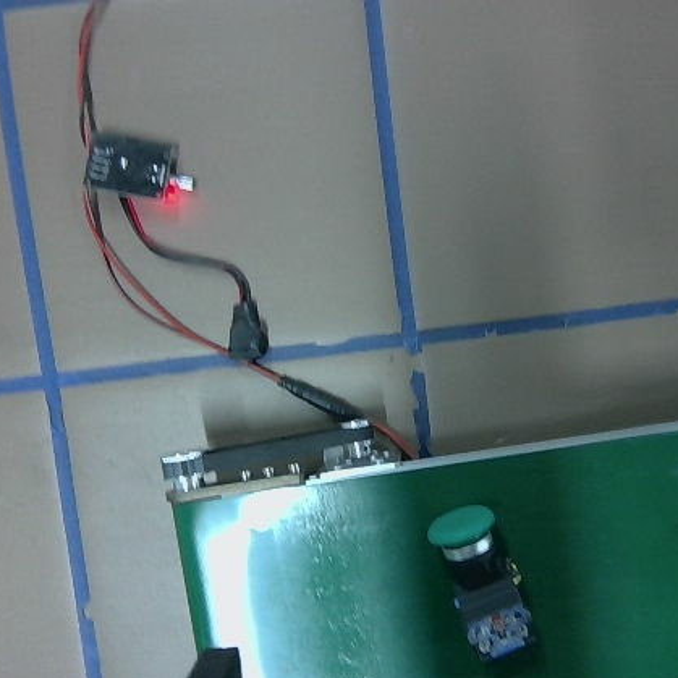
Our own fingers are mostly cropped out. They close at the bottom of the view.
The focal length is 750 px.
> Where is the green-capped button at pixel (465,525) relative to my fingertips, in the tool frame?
Right by 1.8 centimeters / down by 4.9 centimeters / forward by 26.3 centimeters.
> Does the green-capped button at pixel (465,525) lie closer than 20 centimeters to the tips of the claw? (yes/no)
No.
